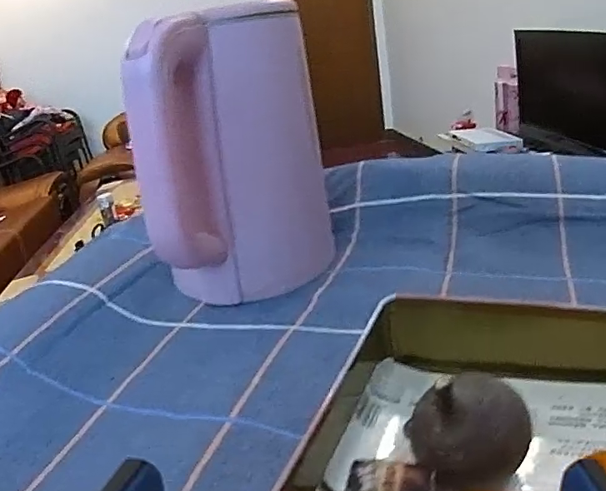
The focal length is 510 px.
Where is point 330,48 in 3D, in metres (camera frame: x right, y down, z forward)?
(0.195, -1.664, 4.061)

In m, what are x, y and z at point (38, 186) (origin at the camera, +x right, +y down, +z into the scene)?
(-1.730, -0.434, 3.017)

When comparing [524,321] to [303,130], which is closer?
[524,321]

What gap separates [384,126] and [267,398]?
4.32 meters

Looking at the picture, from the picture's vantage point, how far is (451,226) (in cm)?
40.8

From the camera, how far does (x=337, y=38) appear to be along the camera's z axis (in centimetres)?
403.6

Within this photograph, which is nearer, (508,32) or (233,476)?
(233,476)

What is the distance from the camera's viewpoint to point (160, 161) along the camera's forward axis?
0.28 metres

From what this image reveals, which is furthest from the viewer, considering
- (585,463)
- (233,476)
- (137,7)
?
(137,7)

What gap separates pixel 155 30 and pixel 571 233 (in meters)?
0.33

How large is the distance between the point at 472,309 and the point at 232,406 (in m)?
0.13

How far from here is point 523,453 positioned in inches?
6.57

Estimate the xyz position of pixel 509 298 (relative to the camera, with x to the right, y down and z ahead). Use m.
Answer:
(0.137, 0.033, 0.318)

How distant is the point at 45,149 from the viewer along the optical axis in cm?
342.5

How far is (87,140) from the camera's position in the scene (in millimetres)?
3952

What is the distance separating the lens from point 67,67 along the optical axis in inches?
147.12

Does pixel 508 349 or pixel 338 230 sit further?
pixel 338 230

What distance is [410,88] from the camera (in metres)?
3.76

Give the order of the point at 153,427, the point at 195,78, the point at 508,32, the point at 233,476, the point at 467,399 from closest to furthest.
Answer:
the point at 467,399, the point at 233,476, the point at 153,427, the point at 195,78, the point at 508,32

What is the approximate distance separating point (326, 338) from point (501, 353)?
10.8 centimetres

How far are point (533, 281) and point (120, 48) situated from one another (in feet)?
13.67

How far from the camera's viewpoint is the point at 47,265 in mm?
1547

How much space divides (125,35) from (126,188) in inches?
83.59
